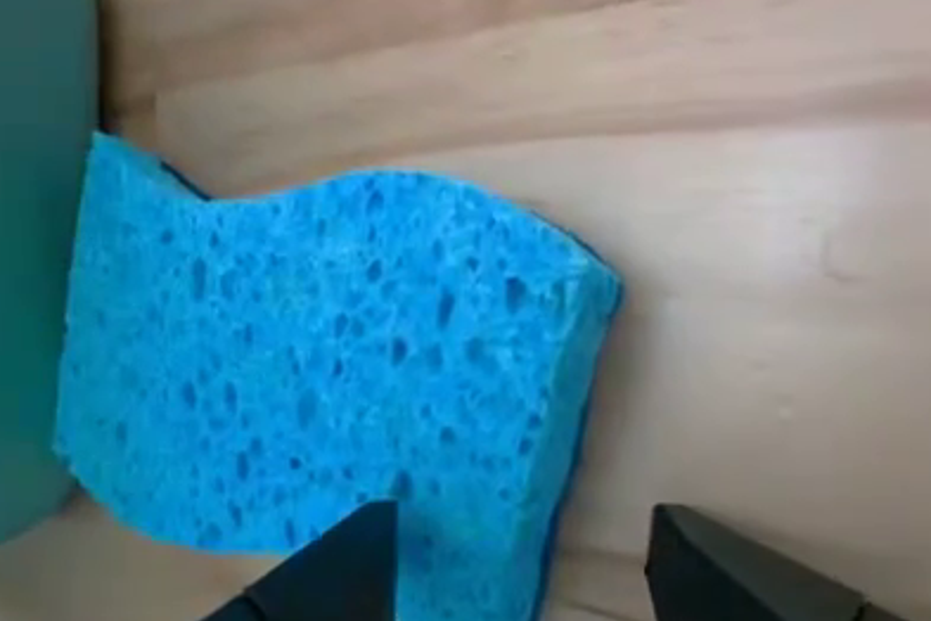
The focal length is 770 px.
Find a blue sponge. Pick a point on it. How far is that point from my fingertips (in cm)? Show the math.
Where the fingertips would meet: at (530, 534), depth ~ 10.9 cm
Blue sponge: at (337, 335), depth ~ 11.6 cm
Ahead = object depth - fingertip depth = 11.6 - 10.9 = 0.7 cm
Right of the fingertips ~ -2.8 cm
Down from the fingertips ~ -2.9 cm
Straight-line distance = sqrt(ahead**2 + right**2 + down**2) = sqrt(0.7**2 + (-2.8)**2 + (-2.9)**2) = 4.1 cm
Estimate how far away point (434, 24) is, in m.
0.118
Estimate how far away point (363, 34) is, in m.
0.125
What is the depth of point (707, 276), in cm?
10.0
